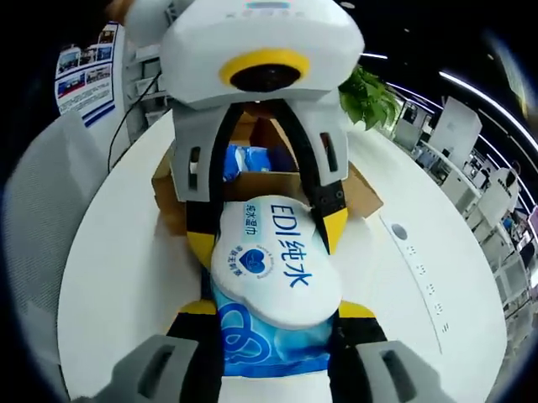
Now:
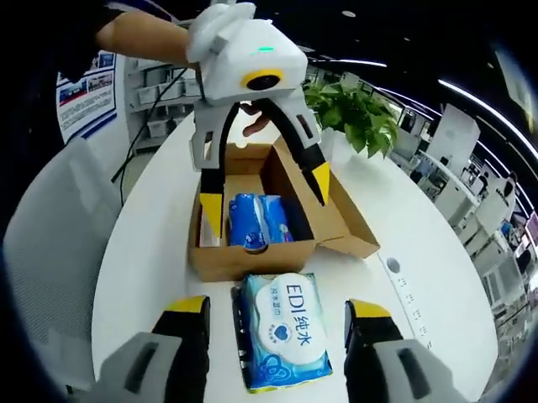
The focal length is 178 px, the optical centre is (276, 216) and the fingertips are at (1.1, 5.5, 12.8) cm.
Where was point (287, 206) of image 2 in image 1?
[273, 155]
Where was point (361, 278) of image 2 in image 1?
[363, 239]
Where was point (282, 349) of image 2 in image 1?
[252, 290]
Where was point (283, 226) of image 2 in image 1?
[266, 169]
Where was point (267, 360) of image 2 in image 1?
[224, 315]
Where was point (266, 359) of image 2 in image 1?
[222, 313]
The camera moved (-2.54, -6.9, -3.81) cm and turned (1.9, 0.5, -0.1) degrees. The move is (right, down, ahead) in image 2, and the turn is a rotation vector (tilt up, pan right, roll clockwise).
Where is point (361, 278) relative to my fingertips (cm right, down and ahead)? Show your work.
Match in image 1: (363, 239)
Lens distortion: too large to triangulate
Depth ~ 29.1 cm
Right of the camera ~ 15.9 cm
Down from the camera ~ 11.5 cm
From the fingertips = (right, down, depth) - fingertips = (15.9, 11.5, 29.1) - (1.1, 5.5, 12.8) = (14.8, 6.0, 16.3) cm
Is that point where the fingertips would close? no
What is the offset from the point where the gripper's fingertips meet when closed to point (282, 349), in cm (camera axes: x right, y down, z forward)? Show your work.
Match in image 1: (252, 290)
Lens distortion: too large to triangulate
Depth ~ 13.8 cm
Right of the camera ~ 0.5 cm
Down from the camera ~ 13.0 cm
From the fingertips = (right, down, depth) - fingertips = (0.5, 13.0, 13.8) - (1.1, 5.5, 12.8) = (-0.6, 7.5, 1.0) cm
Is that point where the fingertips would close? no
